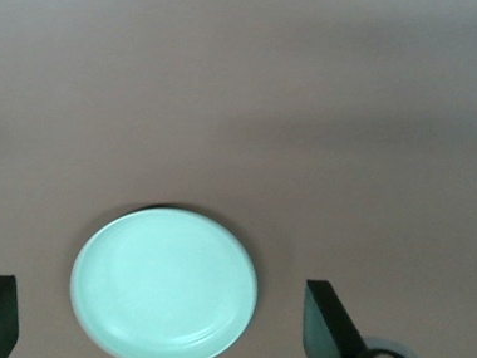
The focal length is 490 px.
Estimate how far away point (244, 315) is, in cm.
54.3
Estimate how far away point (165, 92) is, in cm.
49.7
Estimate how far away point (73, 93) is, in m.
0.500
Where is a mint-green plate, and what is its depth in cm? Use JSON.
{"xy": [165, 290], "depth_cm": 55.1}
